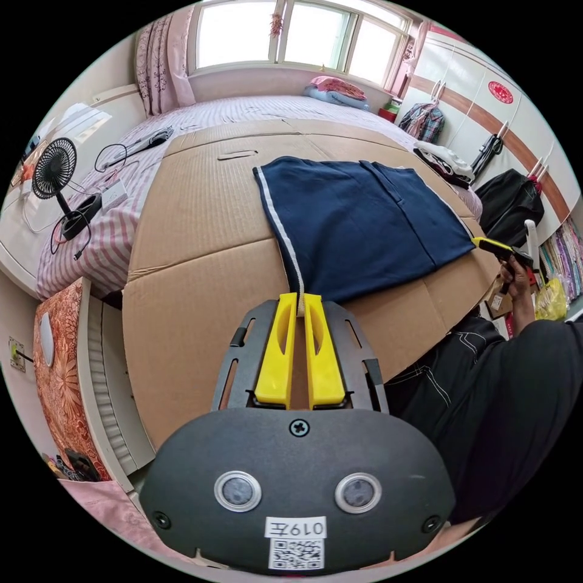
**Question:** Which is closest to the camera between the surface at (410, 307) and the surface at (323, 181)?
**Answer:** the surface at (410, 307)

**Question:** How far does the camera sit from the surface at (354, 248) in inches?
**Answer:** 17.1 in

**Question:** Which one is farther, camera-wise: the surface at (342, 166) or the surface at (420, 300)?
**Answer:** the surface at (342, 166)

**Question:** Estimate the true distance between the surface at (354, 248) and the surface at (323, 181). Answer in inches.
**Answer:** 11.5 in

**Question:** Which of these is closer to the viewer: the surface at (413, 232) or the surface at (279, 245)?
**Answer:** the surface at (279, 245)

**Question:** Length of the straight line joining the surface at (413, 232) and the surface at (279, 245) in inches?
**Answer:** 19.0 in

